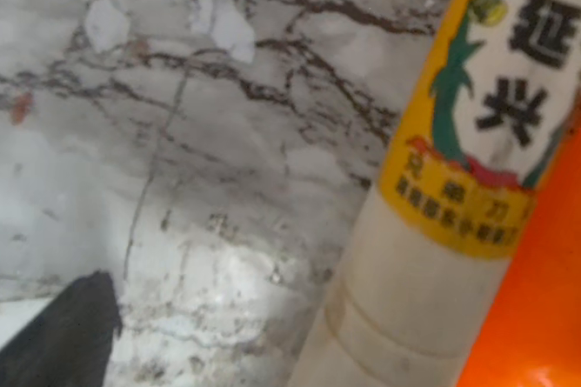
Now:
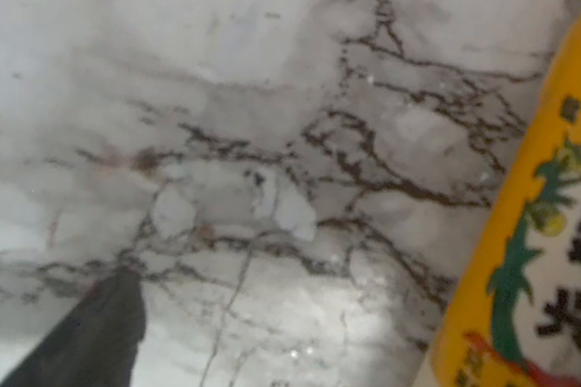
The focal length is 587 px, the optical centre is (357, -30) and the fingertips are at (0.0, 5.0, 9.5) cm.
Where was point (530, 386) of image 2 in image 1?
[469, 182]
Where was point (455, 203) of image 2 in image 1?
[399, 30]
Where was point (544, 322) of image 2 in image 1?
[484, 114]
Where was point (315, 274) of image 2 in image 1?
[254, 98]
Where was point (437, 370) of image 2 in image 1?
[379, 185]
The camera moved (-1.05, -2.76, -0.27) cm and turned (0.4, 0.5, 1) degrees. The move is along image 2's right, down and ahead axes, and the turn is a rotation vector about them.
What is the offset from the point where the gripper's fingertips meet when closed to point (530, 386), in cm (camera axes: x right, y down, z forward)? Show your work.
In image 1: (469, 182)
Lens distortion: small
With the camera's turn undone = (469, 182) rotated by (-0.4, -0.5, -1) degrees = (468, 184)
Parallax in y = 184 - 386 = -202 px
Pixels from centre = 184 - (-30) = 214 px
Depth = (focal length · move down - pixels from centre · move ahead) / parallax = (587 · (-2.76) - 214 · (-0.27)) / (-202) = (-1620.12 - (-57.78)) / (-202) = -1562.34 / (-202) = 7.7 cm
Right of the camera ≈ 2.3 cm
Down from the camera ≈ 5.1 cm
Offset = (right, down, depth) - fingertips = (2.3, 5.1, 7.7) - (0.0, 5.0, 9.5) = (2.3, 0.1, -1.8) cm
If I closed now, would that point be between the fingertips? maybe
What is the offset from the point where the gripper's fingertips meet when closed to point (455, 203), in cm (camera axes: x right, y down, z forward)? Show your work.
In image 1: (399, 30)
Lens distortion: small
With the camera's turn undone = (399, 30) rotated by (-0.4, -0.5, -1) degrees = (395, 33)
Parallax in y = 33 - 203 = -170 px
Pixels from centre = 33 - (-30) = 63 px
Depth = (focal length · move down - pixels from centre · move ahead) / parallax = (587 · (-2.76) - 63 · (-0.27)) / (-170) = (-1620.12 - (-17.01)) / (-170) = -1603.11 / (-170) = 9.4 cm
Right of the camera ≈ 1.6 cm
Down from the camera ≈ 3.5 cm
Offset = (right, down, depth) - fingertips = (1.6, 3.5, 9.4) - (0.0, 5.0, 9.5) = (1.6, -1.5, -0.1) cm
If I closed now, would that point be between the fingertips? maybe
